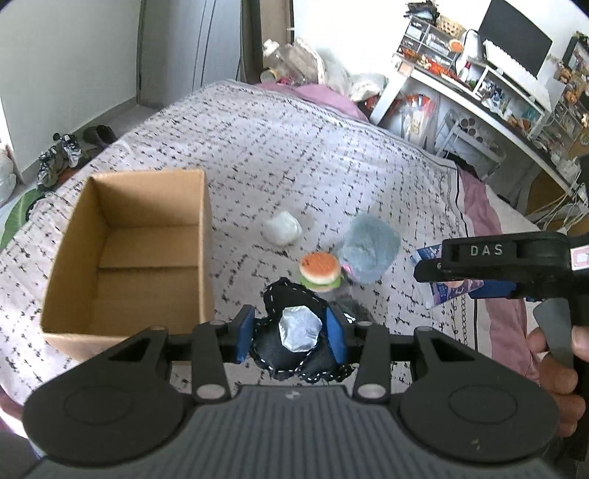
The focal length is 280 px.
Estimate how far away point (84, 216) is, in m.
0.247
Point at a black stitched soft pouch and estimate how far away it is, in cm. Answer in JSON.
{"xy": [295, 350], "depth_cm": 13.3}
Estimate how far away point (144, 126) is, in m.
0.474
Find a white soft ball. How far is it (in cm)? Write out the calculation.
Pixel: (282, 228)
Edge pixels: (268, 241), (295, 218)
Size in the image = √((295 − 268)² + (241 − 218)²) = 35 px
Real size ≈ 4.6 cm
Depth = focal length × real size / size in the image = 280 × 4.6 / 35 = 36.8 cm
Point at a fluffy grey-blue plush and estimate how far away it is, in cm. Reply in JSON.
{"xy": [370, 249], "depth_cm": 30.4}
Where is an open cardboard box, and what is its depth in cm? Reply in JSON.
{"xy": [129, 251], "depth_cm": 30.4}
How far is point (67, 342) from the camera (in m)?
0.154
